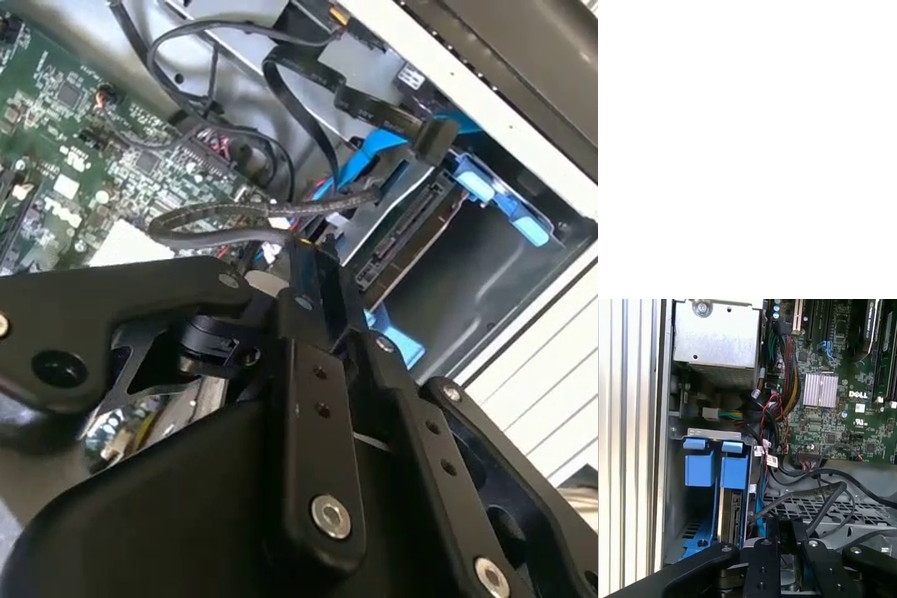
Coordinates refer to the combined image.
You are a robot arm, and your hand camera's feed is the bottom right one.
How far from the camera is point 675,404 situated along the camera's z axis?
0.216 m

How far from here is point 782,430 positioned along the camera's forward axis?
0.337m

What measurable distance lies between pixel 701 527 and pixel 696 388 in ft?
0.513

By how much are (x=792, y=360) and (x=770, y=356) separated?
54 millimetres

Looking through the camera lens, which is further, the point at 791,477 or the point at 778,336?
the point at 791,477

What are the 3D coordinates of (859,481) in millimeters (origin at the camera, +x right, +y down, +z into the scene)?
(167, 50, 356)

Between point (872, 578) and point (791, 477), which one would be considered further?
point (791, 477)

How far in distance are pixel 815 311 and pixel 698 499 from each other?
0.953 ft

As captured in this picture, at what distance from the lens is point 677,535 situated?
0.844 feet

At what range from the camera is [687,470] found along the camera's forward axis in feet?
0.685

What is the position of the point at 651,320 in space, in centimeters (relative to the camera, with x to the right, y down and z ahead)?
(-13.1, -17.6, 34.8)

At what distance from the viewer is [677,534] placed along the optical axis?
0.844 feet

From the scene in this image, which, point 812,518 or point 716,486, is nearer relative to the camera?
point 716,486

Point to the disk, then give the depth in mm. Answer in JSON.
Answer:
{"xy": [732, 516], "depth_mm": 219}

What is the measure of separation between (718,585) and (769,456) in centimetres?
20.5

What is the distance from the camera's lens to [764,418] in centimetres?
28.2

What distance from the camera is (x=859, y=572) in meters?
0.093

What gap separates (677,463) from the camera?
0.233 metres
